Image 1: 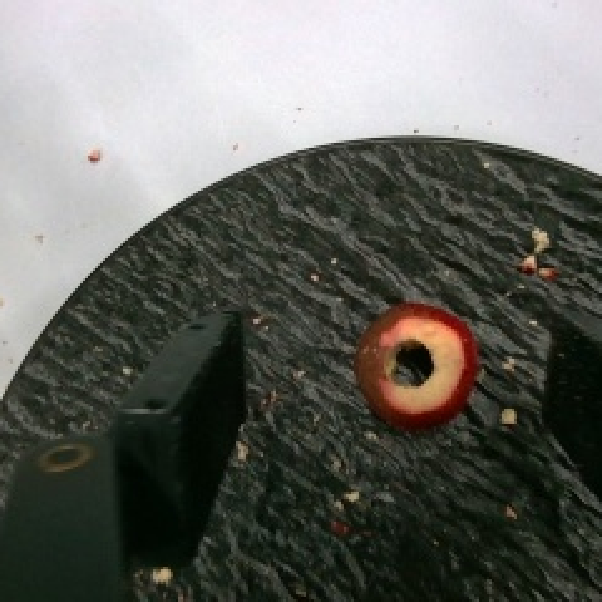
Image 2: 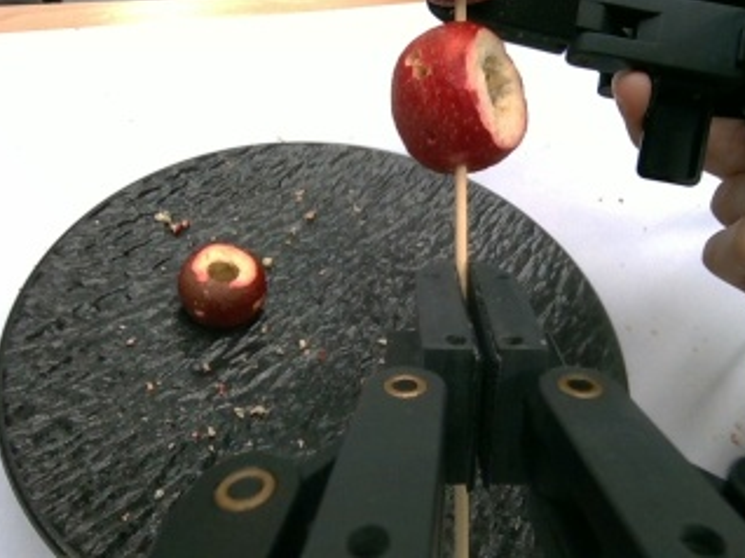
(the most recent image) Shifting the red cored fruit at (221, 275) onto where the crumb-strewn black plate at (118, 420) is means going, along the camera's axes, 2 centimetres to the left, 4 centimetres down and 3 centimetres back.
